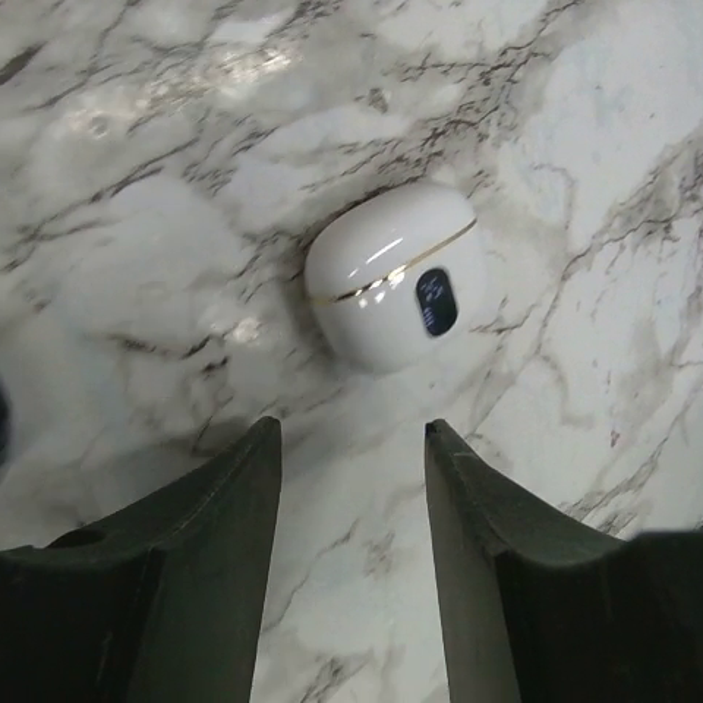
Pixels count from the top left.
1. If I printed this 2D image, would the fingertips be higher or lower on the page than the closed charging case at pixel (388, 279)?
Lower.
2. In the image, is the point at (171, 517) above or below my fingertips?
Below.
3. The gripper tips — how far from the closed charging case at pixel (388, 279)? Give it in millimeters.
40 mm.
